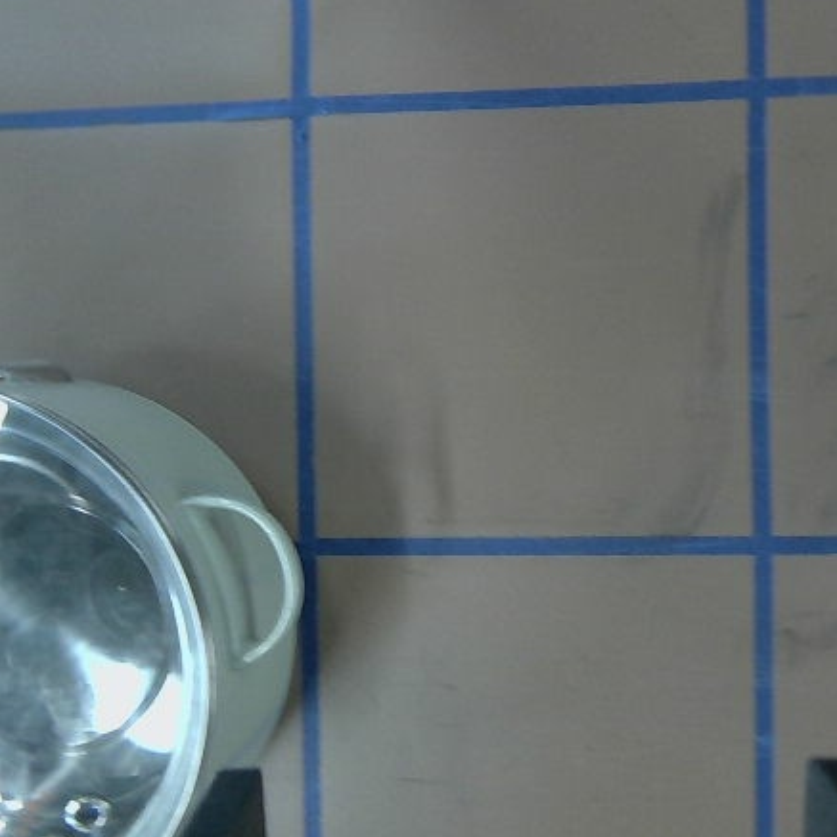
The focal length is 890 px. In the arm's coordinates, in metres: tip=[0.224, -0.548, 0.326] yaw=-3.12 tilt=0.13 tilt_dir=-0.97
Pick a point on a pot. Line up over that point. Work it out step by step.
Pot: pixel (71, 583)
Spot straight below the gripper: (529, 569)
Gap right in the picture ≈ -0.236 m
Gap up in the picture ≈ -0.002 m
Picture right, in the arm's axes = (cos(yaw), sin(yaw)) = (cos(-3.12), sin(-3.12)) = (-1.000, -0.022)
Picture up, in the arm's axes = (-sin(yaw), cos(yaw)) = (0.022, -1.000)
Move = gap right · picture right + gap up · picture up = -0.236 · (-1.000, -0.022) + (-0.002) · (0.022, -1.000) = (0.236, 0.007) m
Target = tip + move = (0.224, -0.548) + (0.236, 0.007) = (0.460, -0.541) m
Distance to move = √(0.236² + 0.007²) = 0.236 m
Lined up to begin with (within 0.02 m)? 0.236 ≥ 0.02, so no
